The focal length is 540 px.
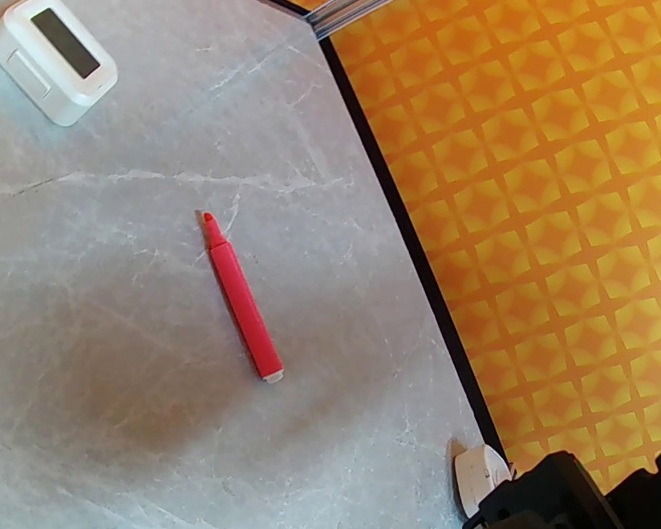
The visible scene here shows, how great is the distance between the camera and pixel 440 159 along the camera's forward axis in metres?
0.726

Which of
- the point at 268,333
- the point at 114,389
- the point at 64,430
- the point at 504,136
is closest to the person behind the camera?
the point at 64,430

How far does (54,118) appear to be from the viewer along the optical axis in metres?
0.275

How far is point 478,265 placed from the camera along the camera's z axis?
0.728 metres

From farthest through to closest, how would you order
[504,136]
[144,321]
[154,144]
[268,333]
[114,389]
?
[504,136] > [268,333] > [154,144] > [144,321] > [114,389]

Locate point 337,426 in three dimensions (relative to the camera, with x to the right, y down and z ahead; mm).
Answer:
(4, 126, 410)

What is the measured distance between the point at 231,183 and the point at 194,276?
9.9cm

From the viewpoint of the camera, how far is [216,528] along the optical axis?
0.889 ft

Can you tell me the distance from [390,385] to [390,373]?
0.042ft

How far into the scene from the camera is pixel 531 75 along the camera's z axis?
0.653 meters

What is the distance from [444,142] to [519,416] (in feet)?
1.341

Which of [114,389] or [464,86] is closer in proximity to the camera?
[114,389]

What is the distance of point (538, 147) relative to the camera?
66.6cm

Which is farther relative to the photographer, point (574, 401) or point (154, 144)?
point (574, 401)

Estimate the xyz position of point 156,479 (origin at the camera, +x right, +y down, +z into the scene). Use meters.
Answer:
(-0.093, 0.109, 0.255)

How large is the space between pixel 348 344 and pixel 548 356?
37.2cm

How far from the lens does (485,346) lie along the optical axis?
0.740 m

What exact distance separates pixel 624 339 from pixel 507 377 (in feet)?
0.589

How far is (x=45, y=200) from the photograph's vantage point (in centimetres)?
25.8

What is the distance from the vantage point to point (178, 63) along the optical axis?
404mm

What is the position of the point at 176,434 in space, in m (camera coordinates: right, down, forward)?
(-0.086, 0.091, 0.278)

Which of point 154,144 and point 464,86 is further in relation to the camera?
point 464,86

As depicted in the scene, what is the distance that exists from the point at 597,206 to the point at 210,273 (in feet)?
1.712
